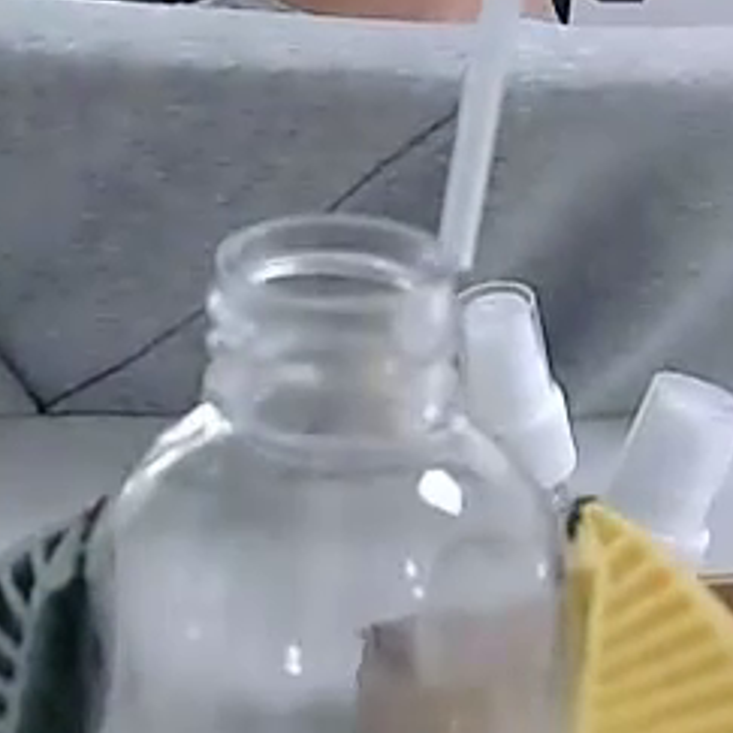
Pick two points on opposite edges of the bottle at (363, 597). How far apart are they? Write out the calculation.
Actual size ≈ 4.6 cm
Opposite edges: (95, 597), (559, 597)
Size in the image = 559 - 95 = 464 px
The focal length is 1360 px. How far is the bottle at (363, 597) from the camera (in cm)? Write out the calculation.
Depth = focal length · actual size / size in the image = 1360 · 4.6 / 464 = 13.5 cm
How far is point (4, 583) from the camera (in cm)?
13.4
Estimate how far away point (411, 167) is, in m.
0.378
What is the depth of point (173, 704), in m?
0.129
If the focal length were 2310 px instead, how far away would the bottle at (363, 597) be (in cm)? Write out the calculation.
Depth = focal length · actual size / size in the image = 2310 · 4.6 / 464 = 22.9 cm
